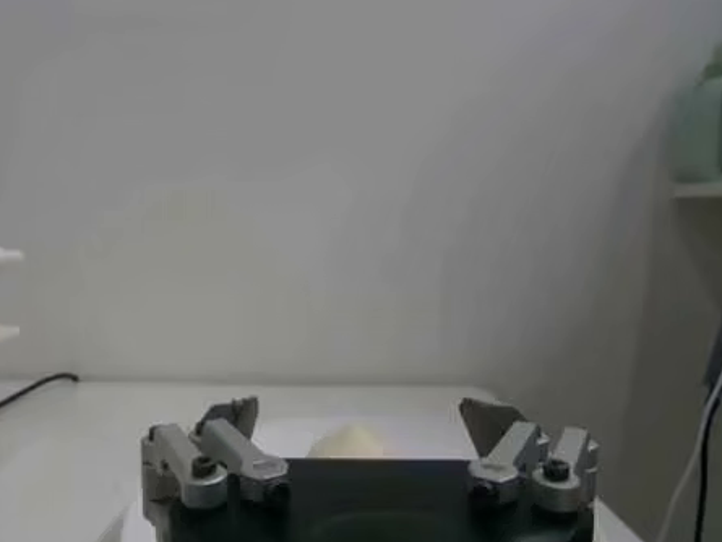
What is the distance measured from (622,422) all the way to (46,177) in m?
0.831

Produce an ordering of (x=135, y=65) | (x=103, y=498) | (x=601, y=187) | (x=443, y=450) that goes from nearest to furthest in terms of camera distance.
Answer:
(x=103, y=498)
(x=443, y=450)
(x=135, y=65)
(x=601, y=187)

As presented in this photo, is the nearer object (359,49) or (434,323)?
(359,49)

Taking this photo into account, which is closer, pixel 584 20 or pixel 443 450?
pixel 443 450

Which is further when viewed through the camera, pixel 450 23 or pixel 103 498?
pixel 450 23

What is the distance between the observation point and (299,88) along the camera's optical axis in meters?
0.662

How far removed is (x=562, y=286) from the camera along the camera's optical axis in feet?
2.388

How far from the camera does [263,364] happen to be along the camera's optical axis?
69.7cm

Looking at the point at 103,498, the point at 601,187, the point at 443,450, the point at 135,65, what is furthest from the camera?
the point at 601,187

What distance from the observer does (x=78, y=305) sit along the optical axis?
26.18 inches

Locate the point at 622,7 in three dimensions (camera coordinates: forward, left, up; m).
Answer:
(0.690, -0.324, 0.328)

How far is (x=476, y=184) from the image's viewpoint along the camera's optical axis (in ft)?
2.292

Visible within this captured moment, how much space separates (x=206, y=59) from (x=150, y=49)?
0.224 feet

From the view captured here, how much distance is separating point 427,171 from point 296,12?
0.816ft

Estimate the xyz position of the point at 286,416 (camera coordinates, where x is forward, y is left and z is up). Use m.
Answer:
(0.612, 0.087, -0.167)

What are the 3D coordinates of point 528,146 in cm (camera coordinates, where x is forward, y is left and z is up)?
(70.0, -21.2, 15.8)

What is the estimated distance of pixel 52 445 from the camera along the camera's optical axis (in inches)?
20.56

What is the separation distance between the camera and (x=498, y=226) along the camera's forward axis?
0.709 m

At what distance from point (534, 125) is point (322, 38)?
28.8 centimetres

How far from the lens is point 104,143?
648 mm

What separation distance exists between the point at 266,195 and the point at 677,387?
0.623 meters

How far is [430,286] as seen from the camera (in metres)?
0.708

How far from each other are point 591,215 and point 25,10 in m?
0.744
